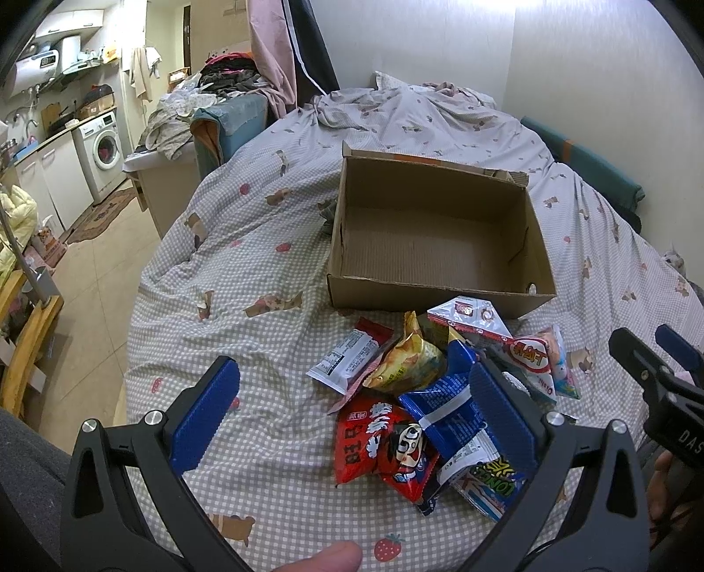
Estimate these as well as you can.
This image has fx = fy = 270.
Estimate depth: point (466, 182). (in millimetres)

around 352 millimetres

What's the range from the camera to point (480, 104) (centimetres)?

around 121.9 centimetres

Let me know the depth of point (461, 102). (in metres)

around 1.152 metres

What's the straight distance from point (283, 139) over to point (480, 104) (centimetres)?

around 129.2 centimetres

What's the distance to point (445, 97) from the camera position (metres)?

around 1.152 metres

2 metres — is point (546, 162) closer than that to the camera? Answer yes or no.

yes

